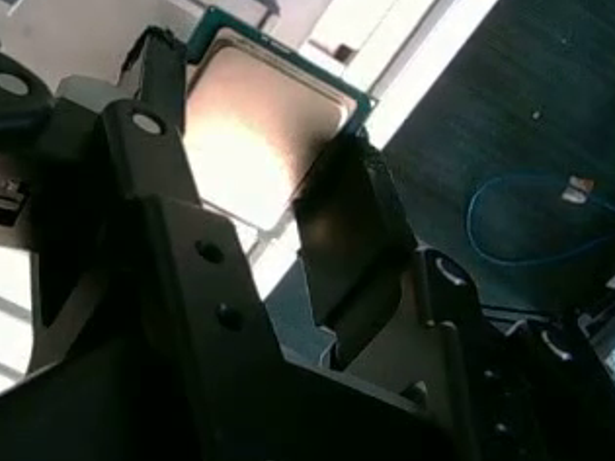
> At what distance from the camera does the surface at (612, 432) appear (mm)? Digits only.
107
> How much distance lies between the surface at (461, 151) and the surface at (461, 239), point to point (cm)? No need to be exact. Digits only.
18
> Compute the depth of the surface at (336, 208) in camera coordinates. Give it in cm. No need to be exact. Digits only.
15
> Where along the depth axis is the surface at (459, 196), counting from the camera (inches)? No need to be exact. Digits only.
54
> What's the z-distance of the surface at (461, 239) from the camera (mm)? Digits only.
1434
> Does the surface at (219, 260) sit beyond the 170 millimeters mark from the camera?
no
